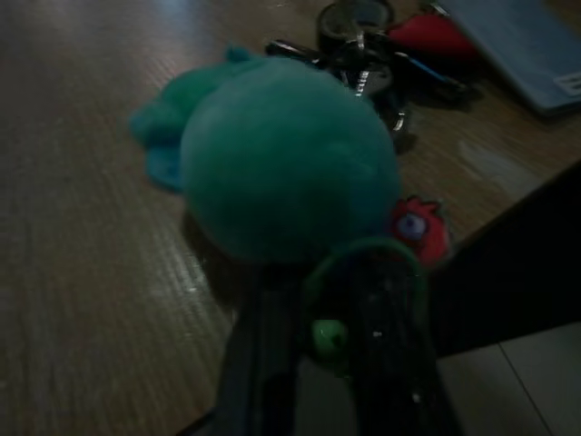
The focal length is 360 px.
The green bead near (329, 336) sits 8.6 centimetres from the camera.
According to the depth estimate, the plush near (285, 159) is 8.5 centimetres from the camera.
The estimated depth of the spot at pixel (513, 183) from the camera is 14.2 centimetres.
